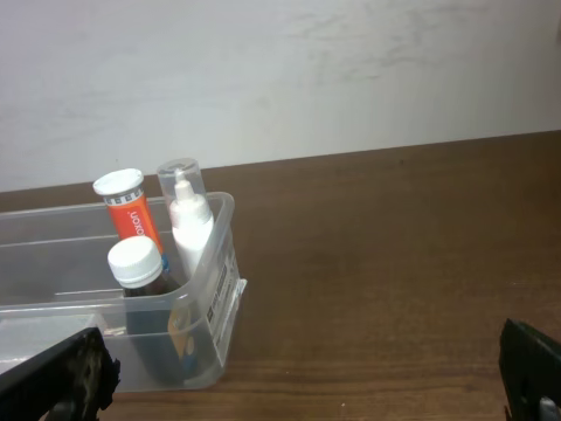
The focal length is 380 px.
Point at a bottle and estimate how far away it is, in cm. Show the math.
Position in the image: (191, 214)
Edge pixels: (174, 226), (213, 221)
Apparent size = √((213 − 174)² + (226 − 221)²) = 39 px
True size ≈ 2.9 cm
Depth = focal length × true size ÷ apparent size = 380 × 2.9 ÷ 39 = 28.3 cm
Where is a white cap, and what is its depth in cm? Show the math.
Position in the image: (133, 256)
Edge pixels: (126, 238), (144, 285)
Apparent size = √((144 − 126)² + (285 − 238)²) = 50 px
True size ≈ 3.3 cm
Depth = focal length × true size ÷ apparent size = 380 × 3.3 ÷ 50 = 25.1 cm
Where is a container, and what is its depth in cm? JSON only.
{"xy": [25, 257], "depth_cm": 37.9}
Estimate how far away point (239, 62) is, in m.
0.554
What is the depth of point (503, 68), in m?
0.540
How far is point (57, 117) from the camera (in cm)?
61.0
